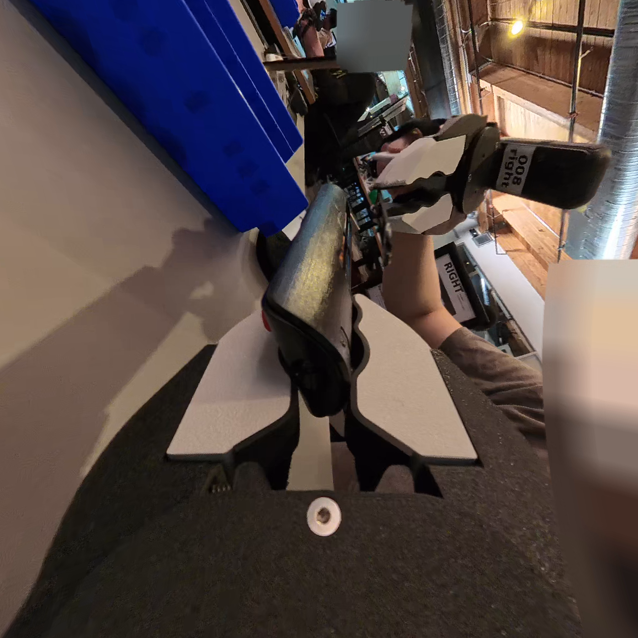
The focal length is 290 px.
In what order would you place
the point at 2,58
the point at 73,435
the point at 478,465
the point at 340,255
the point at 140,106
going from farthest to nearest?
the point at 140,106
the point at 2,58
the point at 73,435
the point at 340,255
the point at 478,465

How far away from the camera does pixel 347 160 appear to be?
1983 mm

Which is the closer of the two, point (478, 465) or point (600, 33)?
point (478, 465)

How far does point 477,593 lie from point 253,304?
1.067 feet

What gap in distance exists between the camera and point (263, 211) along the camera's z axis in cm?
34.9

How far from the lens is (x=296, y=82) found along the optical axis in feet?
4.46

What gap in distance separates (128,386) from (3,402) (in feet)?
0.18

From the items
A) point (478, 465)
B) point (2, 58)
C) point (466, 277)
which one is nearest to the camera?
point (478, 465)

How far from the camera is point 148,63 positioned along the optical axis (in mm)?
244

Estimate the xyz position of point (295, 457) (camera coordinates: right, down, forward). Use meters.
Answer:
(-0.024, 0.146, 0.305)

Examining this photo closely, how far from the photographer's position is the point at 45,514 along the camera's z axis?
0.419 ft

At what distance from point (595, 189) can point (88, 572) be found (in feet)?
1.08

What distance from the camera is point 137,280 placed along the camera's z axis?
0.21 meters

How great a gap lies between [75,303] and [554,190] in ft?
1.16

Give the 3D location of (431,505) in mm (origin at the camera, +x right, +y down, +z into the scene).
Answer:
(20, 33, 51)

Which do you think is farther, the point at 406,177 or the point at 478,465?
the point at 406,177

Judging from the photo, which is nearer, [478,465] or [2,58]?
[478,465]

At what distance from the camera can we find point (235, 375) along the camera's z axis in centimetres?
8.3

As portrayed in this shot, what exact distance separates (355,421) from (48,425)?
15.5cm

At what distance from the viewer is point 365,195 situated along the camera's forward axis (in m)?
4.39

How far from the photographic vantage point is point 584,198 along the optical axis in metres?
0.21

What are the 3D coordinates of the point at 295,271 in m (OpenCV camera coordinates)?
(-0.007, -0.014, 0.087)
